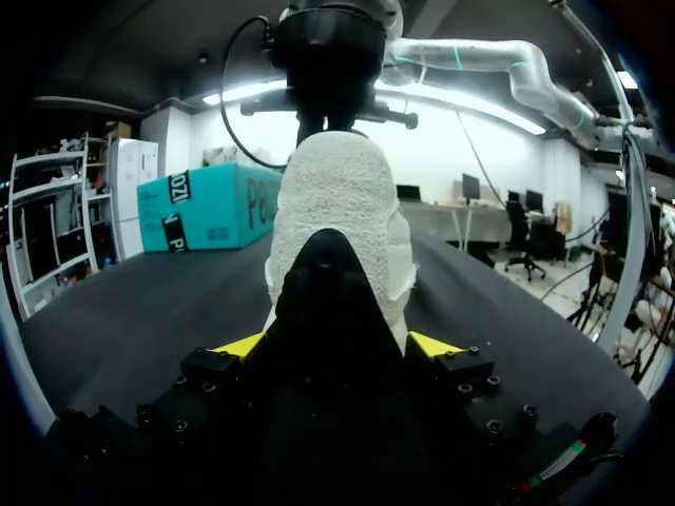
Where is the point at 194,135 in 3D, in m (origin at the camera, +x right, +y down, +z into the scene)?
(-2.494, -2.145, 2.835)

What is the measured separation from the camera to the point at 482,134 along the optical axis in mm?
2762

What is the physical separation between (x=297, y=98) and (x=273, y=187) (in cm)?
44.1

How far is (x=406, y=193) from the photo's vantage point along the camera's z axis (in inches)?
112.11

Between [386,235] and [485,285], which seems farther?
[485,285]

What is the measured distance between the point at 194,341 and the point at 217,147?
3867mm

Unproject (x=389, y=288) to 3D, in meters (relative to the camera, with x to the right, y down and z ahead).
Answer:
(0.019, 0.011, 0.079)

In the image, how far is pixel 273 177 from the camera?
0.545 meters

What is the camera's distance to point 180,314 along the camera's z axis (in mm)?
159

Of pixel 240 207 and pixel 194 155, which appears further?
pixel 194 155

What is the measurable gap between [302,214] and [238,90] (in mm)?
3488

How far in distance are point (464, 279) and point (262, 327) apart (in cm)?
22.5

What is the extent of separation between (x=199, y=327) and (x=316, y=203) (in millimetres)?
143

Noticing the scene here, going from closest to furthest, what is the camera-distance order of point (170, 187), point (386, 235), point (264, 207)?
1. point (386, 235)
2. point (170, 187)
3. point (264, 207)

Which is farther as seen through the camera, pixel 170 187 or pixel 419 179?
pixel 419 179

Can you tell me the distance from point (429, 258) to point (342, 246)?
0.279 metres

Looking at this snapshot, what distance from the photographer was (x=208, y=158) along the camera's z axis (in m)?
2.961

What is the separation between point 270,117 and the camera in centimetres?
281.0

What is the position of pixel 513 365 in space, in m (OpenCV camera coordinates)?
(0.113, 0.069, 0.098)

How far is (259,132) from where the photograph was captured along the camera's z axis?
286.1 cm

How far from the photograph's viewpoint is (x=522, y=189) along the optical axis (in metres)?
2.990

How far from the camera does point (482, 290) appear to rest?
0.206m

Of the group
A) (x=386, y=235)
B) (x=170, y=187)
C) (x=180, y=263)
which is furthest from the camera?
(x=170, y=187)
